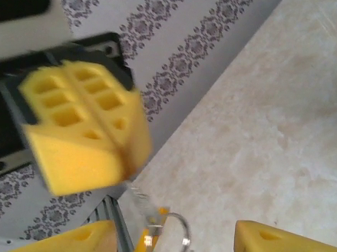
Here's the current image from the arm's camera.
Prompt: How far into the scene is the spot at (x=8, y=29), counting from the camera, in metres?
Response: The camera is 0.146 m from the spot at (x=8, y=29).

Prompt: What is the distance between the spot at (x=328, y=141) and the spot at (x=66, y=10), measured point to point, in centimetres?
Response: Approximately 55.5 cm.

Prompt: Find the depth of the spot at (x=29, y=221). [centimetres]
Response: 71.4 cm.

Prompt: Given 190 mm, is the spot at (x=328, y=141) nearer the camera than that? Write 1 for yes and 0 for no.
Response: 0

